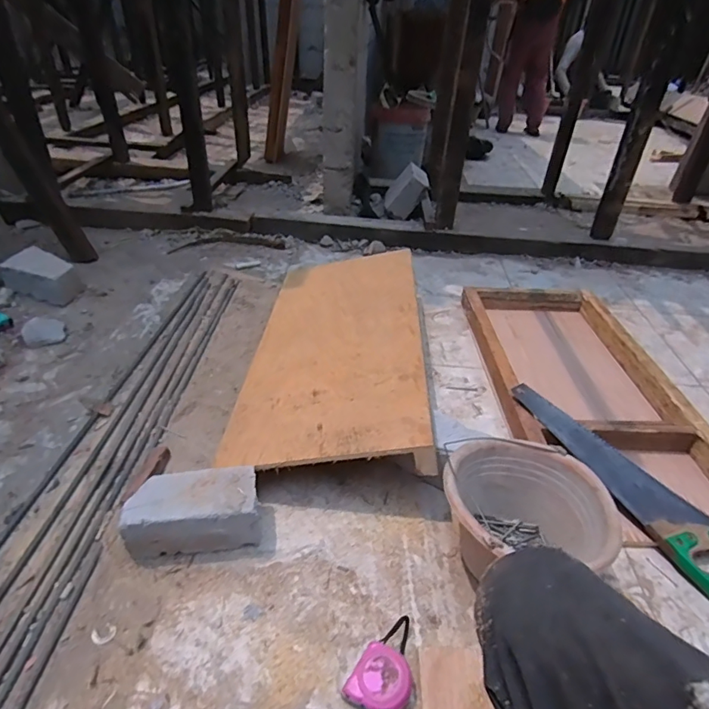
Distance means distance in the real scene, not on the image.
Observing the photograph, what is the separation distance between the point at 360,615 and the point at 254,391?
0.51 m

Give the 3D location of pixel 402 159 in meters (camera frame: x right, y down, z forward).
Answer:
(0.257, -1.045, 2.536)

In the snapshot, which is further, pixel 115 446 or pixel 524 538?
pixel 115 446

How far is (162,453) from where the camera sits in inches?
37.73

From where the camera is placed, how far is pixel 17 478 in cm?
92.0

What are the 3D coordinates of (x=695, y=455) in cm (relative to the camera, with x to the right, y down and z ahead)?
(72.1, 21.4, 100.1)

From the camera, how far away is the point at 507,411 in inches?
41.90

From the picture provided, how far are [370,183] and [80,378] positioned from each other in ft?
5.54

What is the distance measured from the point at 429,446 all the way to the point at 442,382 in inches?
17.45

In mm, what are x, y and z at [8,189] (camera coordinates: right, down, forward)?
(-1487, -707, 2031)

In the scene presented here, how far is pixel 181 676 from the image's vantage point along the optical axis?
65.4 centimetres

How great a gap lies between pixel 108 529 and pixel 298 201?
1929mm

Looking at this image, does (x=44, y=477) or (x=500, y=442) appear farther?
(x=44, y=477)

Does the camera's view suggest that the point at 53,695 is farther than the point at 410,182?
No

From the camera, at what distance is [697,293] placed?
5.643 ft

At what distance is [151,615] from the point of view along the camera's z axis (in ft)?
2.36

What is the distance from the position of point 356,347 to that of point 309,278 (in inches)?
18.47

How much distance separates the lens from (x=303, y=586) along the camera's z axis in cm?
76.8

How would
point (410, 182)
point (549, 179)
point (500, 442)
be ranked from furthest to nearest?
1. point (549, 179)
2. point (410, 182)
3. point (500, 442)

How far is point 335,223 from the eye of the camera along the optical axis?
188.0 cm

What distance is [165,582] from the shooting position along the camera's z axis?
30.02 inches

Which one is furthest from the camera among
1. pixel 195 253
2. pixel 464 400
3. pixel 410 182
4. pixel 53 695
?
pixel 410 182

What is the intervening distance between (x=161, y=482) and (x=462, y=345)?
886mm
